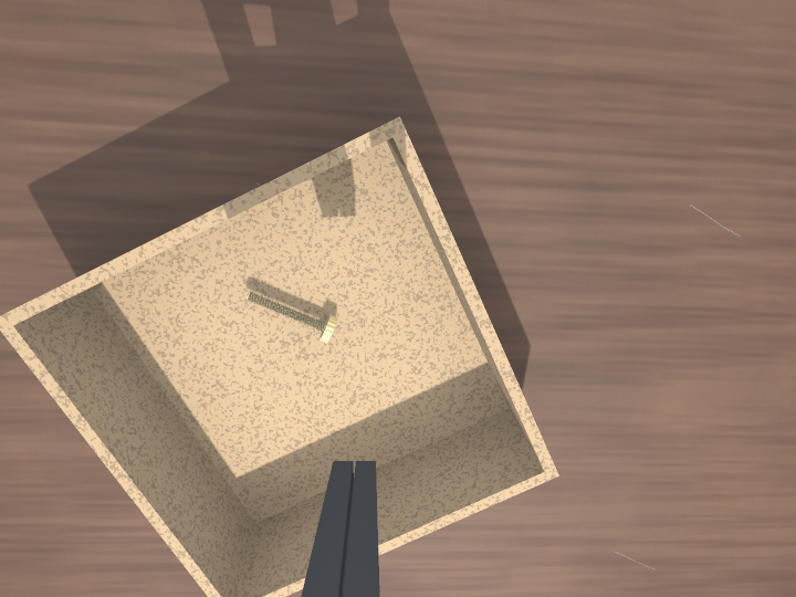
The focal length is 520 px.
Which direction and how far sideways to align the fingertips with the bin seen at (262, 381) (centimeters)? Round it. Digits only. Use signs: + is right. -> -5
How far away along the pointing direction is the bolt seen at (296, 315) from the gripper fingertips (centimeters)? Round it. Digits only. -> 8
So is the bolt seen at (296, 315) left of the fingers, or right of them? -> left
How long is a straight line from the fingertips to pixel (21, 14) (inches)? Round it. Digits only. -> 8
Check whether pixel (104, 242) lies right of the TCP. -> No
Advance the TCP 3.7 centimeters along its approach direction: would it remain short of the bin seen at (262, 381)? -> Yes
